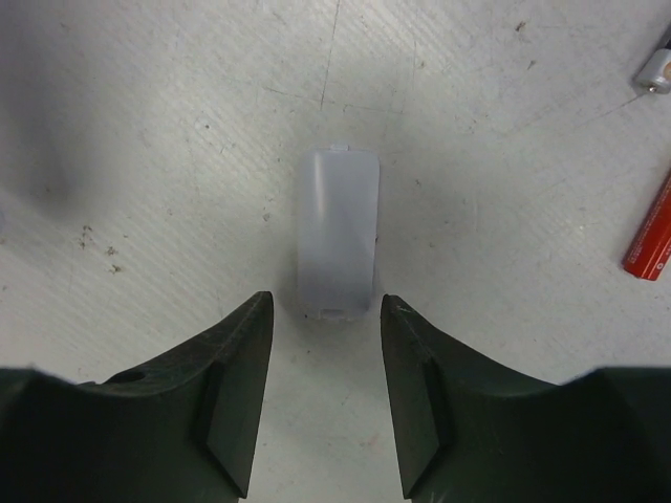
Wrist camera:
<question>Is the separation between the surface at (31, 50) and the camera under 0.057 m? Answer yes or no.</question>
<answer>No.</answer>
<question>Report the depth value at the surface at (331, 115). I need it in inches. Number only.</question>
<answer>5.3</answer>
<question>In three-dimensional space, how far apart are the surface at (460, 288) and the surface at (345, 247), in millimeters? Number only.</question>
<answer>46</answer>
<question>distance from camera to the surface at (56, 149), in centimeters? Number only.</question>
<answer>14.7</answer>
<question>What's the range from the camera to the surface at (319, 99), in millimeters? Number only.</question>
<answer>134</answer>
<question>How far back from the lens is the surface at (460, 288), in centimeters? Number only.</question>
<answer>15.4</answer>
